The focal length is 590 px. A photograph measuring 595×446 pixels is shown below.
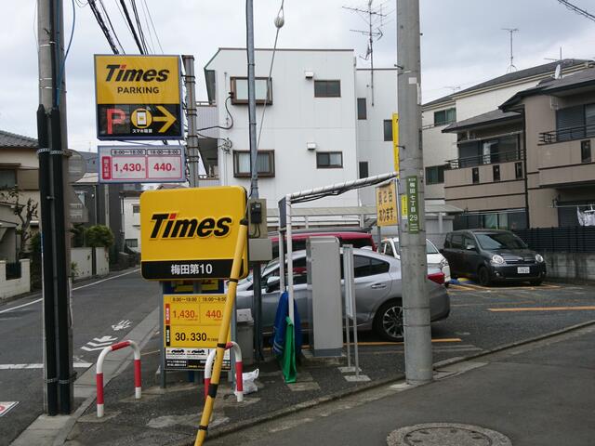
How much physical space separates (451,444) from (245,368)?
3600 millimetres

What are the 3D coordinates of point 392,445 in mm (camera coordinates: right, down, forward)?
(760, 1775, 4695)

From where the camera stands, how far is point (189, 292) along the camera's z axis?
7.15 meters

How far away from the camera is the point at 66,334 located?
611 centimetres

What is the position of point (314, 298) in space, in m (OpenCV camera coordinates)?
(0.23, 1.02, 7.92)

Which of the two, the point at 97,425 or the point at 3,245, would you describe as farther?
the point at 3,245

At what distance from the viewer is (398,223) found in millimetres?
6883

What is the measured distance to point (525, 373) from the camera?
270 inches

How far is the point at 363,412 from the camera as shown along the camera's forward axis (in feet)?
18.7

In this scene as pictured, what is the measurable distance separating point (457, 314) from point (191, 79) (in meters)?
7.13

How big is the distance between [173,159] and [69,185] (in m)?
3.43

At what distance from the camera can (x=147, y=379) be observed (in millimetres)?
7602

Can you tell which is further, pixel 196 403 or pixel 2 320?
pixel 2 320

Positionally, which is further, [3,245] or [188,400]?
[3,245]

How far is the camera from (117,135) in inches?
391

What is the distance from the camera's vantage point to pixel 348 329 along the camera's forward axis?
24.0ft

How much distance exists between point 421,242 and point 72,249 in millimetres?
27273

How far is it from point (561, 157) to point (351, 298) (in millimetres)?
16303

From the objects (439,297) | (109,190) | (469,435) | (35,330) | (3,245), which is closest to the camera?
(469,435)

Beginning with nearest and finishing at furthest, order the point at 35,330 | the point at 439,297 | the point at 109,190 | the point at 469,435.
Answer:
the point at 469,435, the point at 439,297, the point at 35,330, the point at 109,190

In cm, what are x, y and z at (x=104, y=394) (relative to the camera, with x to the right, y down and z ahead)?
(-229, 203, 698)

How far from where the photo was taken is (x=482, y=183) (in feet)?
85.5

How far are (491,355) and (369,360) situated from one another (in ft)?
5.58
